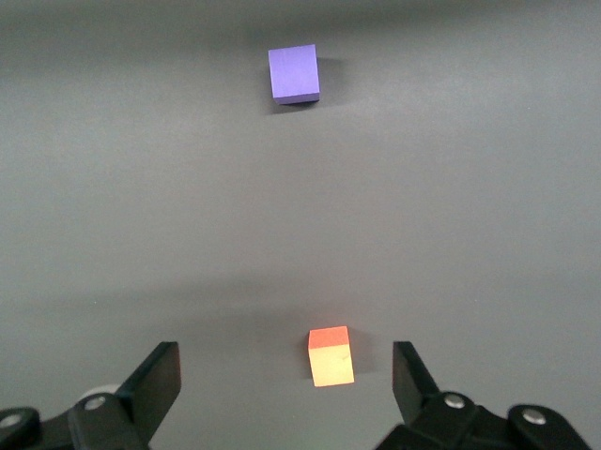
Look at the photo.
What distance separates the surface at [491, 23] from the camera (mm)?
~497 millimetres
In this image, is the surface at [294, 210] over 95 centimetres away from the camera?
no
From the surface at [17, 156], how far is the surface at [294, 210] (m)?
~0.45 metres
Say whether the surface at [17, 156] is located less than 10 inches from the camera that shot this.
no
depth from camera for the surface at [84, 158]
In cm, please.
~56 centimetres
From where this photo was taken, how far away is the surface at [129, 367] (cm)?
~62 centimetres
